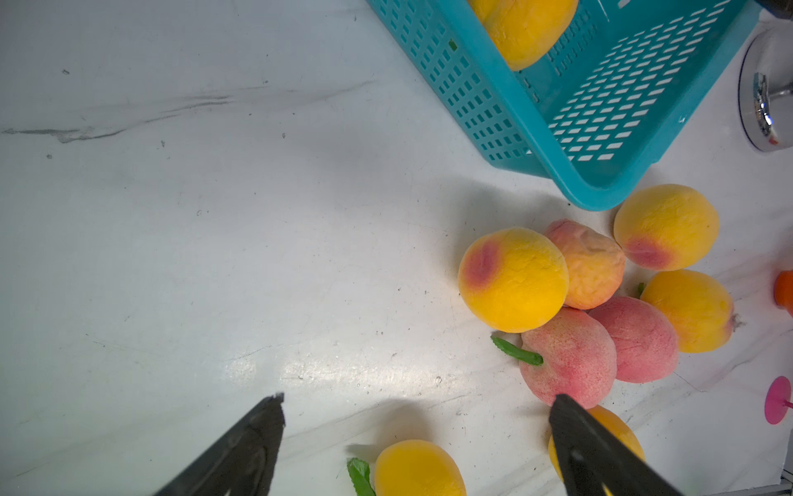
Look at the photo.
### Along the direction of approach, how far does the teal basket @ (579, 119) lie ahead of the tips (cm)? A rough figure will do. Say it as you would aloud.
nineteen centimetres

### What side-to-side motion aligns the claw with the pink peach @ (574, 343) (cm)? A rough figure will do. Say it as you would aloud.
right by thirteen centimetres

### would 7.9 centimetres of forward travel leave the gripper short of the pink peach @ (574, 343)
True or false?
true

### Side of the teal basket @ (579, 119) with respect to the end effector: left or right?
right

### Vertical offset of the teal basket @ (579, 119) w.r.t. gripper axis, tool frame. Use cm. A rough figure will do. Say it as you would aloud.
up by seven centimetres

